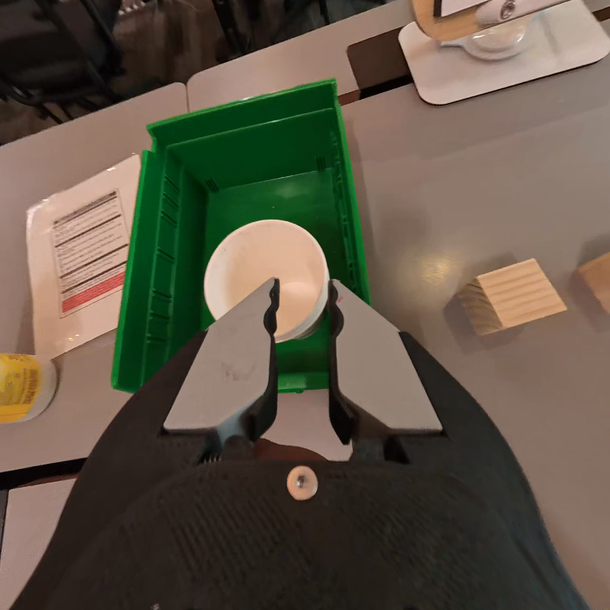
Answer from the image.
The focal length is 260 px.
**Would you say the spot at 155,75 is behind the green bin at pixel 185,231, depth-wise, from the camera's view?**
yes

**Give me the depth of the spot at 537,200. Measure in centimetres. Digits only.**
28.7

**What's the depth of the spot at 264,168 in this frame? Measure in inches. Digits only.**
13.4

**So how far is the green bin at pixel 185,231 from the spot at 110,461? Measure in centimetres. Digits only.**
30.6

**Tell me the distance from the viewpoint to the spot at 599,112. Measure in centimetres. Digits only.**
29.9

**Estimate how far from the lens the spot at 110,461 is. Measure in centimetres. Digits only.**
5.6

